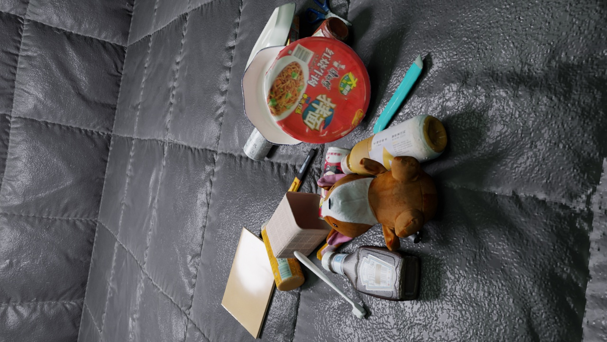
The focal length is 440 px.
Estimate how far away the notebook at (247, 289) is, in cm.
101.2
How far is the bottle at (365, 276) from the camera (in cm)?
71.9
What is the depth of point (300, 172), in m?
0.92
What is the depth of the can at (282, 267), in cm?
90.7
